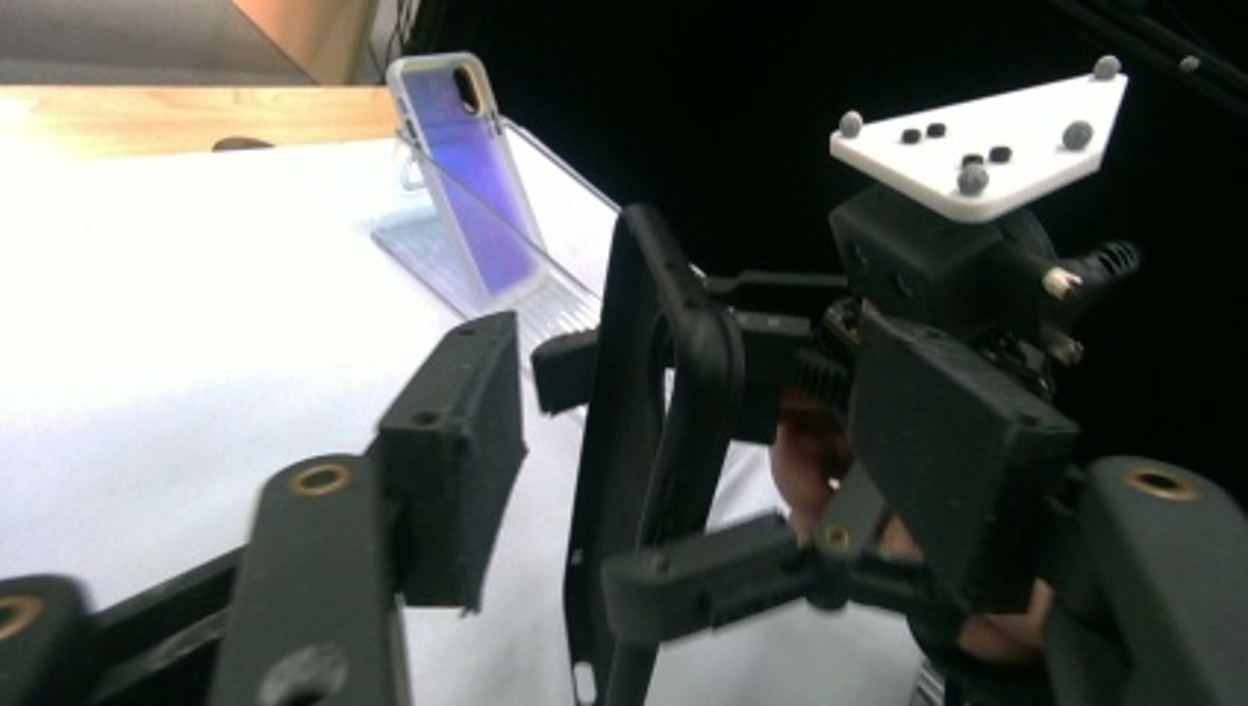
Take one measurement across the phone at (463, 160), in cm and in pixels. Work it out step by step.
Physical size: about 14.6 cm
Opposite edges: (429, 57), (508, 294)
Apparent size = sqrt((508 - 429)^2 + (294 - 57)^2) = 250 px
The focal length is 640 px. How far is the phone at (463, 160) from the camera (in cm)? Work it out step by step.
Distance from the camera = focal length * physical size / apparent size = 640 * 14.6 / 250 = 37.4 cm
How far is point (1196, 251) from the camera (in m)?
0.610
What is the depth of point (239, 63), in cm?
167.6
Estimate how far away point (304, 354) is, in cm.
30.8
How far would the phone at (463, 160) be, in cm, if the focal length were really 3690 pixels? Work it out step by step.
Distance from the camera = focal length * physical size / apparent size = 3690 * 14.6 / 250 = 215.5 cm
